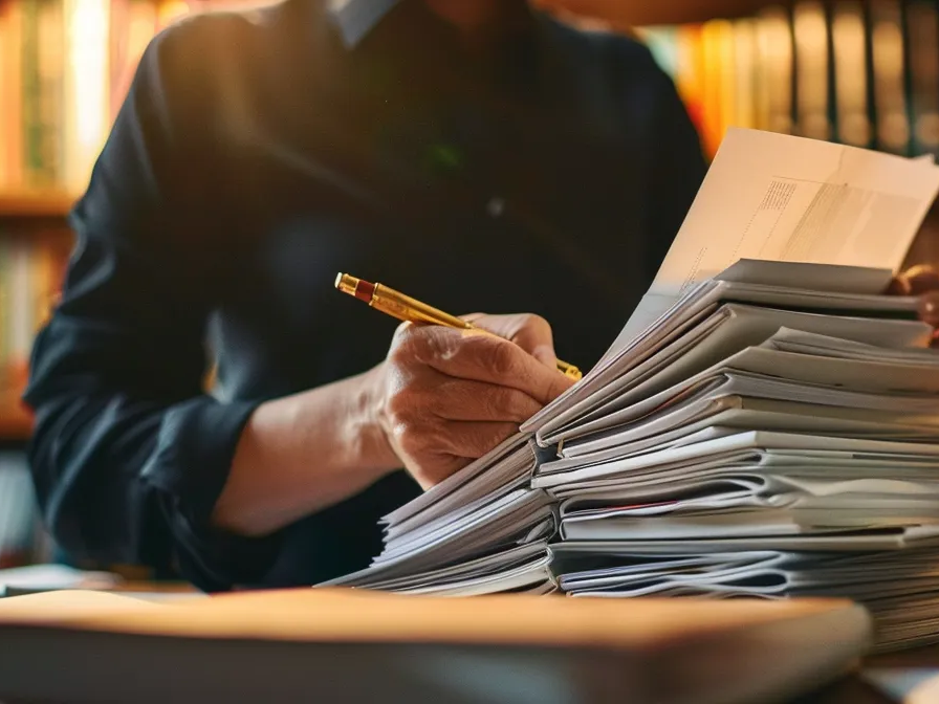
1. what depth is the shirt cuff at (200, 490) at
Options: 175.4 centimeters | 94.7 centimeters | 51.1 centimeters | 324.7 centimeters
94.7 centimeters
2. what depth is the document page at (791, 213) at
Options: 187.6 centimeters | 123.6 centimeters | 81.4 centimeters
81.4 centimeters
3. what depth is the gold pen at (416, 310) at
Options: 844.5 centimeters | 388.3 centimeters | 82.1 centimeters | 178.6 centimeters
82.1 centimeters
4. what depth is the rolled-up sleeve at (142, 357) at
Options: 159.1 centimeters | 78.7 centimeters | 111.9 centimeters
111.9 centimeters
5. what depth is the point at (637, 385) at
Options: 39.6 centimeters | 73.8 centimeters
73.8 centimeters
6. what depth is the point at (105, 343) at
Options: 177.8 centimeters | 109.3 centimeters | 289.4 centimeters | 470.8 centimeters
109.3 centimeters
